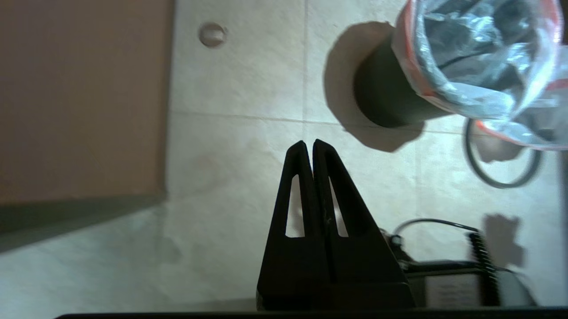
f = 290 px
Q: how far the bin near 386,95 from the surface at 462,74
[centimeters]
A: 14.7 cm
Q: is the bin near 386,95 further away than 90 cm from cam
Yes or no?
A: No
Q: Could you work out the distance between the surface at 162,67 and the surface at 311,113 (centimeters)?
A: 34.0 cm
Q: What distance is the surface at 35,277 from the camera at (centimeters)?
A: Around 55.6 cm.
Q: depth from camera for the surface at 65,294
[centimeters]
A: 56.4 cm.
